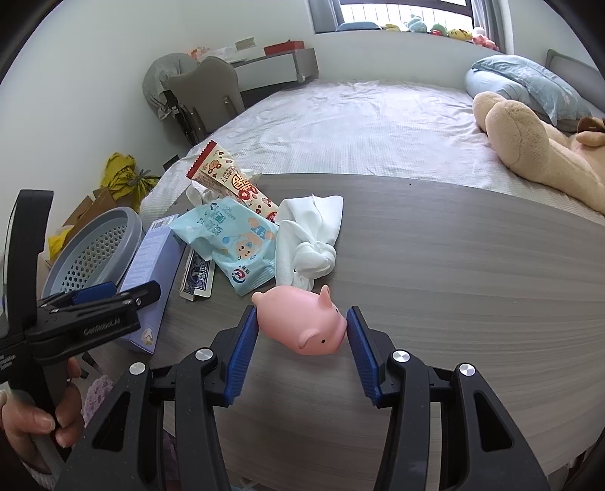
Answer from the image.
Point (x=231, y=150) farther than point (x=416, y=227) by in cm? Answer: about 43.8 centimeters
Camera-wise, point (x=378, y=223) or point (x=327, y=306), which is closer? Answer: point (x=327, y=306)
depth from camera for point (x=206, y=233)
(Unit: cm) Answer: about 17.7 centimeters
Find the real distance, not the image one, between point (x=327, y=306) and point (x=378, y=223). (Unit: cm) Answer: about 12.2 centimeters
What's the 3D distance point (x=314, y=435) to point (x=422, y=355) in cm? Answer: about 8.3 centimeters
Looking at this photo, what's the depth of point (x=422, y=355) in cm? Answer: about 12.4 centimeters
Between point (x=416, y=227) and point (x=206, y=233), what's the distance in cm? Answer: about 18.2 centimeters
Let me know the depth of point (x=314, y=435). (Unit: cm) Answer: about 10.5 centimeters
